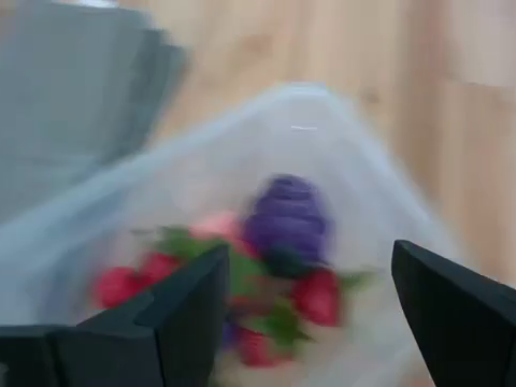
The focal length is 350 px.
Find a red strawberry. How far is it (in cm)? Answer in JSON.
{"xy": [315, 295], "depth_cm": 18.1}
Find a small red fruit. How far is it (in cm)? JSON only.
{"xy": [160, 264], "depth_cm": 18.0}
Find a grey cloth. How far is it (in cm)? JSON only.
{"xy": [67, 96], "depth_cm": 22.8}
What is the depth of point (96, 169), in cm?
21.6
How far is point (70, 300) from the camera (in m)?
0.192
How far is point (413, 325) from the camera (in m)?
0.092
